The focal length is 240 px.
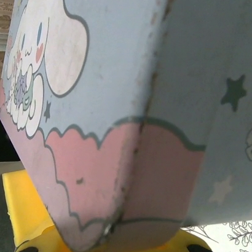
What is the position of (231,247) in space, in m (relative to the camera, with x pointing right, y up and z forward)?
(0.056, -0.065, 0.131)

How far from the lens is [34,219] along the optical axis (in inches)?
4.02

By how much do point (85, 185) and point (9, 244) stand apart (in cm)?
7.9

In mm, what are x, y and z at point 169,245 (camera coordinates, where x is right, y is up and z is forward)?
(11, -31, 63)

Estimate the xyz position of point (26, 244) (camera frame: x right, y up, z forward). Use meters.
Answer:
(-0.028, -0.033, 0.064)

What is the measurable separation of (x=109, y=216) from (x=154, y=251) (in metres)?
0.022

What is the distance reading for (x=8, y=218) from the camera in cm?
10.8

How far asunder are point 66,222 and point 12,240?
0.211 feet

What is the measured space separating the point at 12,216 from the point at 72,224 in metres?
0.064

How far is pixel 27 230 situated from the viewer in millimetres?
100

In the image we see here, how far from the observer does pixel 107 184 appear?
0.162ft

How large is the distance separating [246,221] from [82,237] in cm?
10.3

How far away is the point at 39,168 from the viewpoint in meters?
0.080

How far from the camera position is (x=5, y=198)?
11.1 cm

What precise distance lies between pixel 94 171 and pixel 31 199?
0.226 ft

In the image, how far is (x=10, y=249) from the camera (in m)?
0.104

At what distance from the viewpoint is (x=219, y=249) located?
13.8 centimetres

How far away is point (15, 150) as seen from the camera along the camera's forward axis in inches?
6.98
